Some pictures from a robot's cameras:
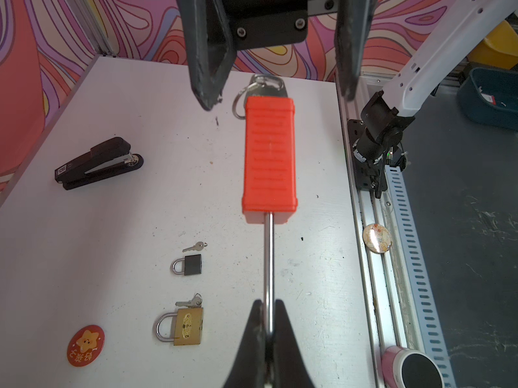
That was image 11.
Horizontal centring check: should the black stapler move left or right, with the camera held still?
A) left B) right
B

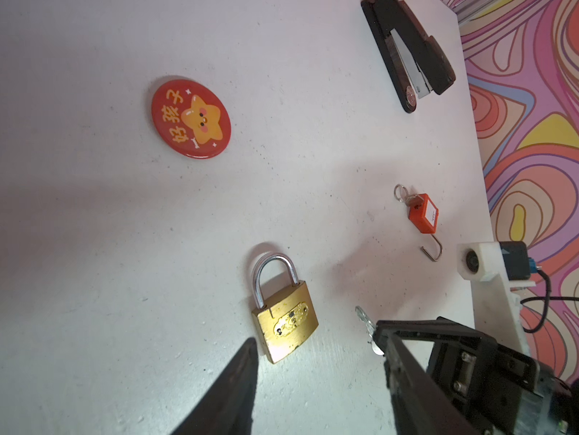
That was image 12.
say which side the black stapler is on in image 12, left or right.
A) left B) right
B

